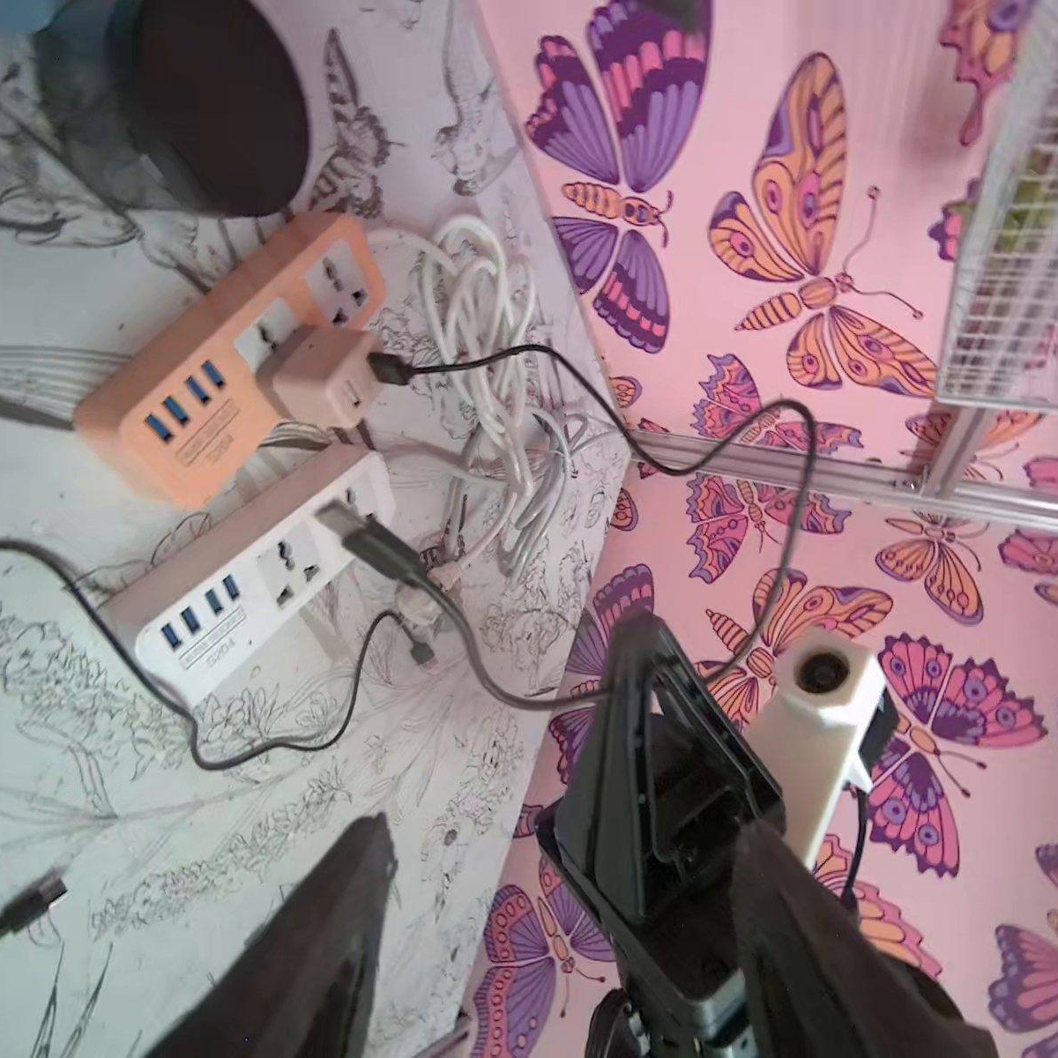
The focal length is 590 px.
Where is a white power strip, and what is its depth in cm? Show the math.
Position in the image: (243, 596)
Edge pixels: (139, 661), (388, 478)
Size in the image = sqrt((388 - 139)**2 + (661 - 478)**2) = 309 px
Physical size ~ 15.4 cm
Depth = focal length * physical size / size in the image = 590 * 15.4 / 309 = 29.4 cm
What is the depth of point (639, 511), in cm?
89.8
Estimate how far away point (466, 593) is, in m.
0.531
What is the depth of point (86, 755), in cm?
26.4
